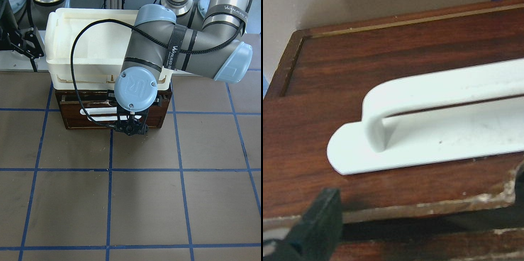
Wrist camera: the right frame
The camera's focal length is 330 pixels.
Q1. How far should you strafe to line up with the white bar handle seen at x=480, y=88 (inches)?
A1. right 0.6 in

